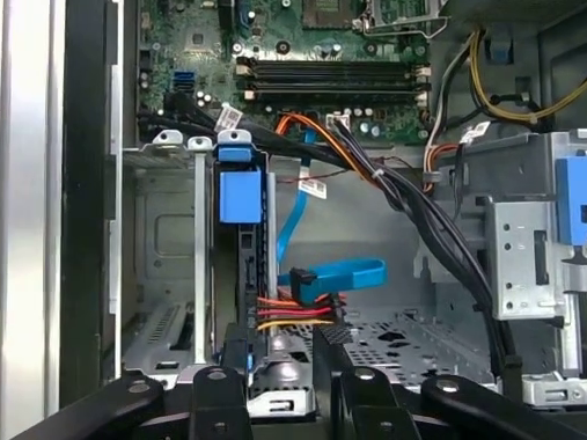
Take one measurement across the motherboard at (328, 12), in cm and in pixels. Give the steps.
True size ≈ 24.1 cm
Edge pixels: (142, 7), (436, 15)
Size in pixels = sqrt((436 - 142)^2 + (15 - 7)^2) = 294 px
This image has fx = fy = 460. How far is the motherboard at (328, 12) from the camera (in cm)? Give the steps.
Depth = focal length * true size / size in pixels = 460 * 24.1 / 294 = 37.7 cm
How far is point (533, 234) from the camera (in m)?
0.238
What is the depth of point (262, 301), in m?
0.234
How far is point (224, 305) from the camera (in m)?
0.236
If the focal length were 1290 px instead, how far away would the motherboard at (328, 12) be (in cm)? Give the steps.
Depth = focal length * true size / size in pixels = 1290 * 24.1 / 294 = 105.7 cm
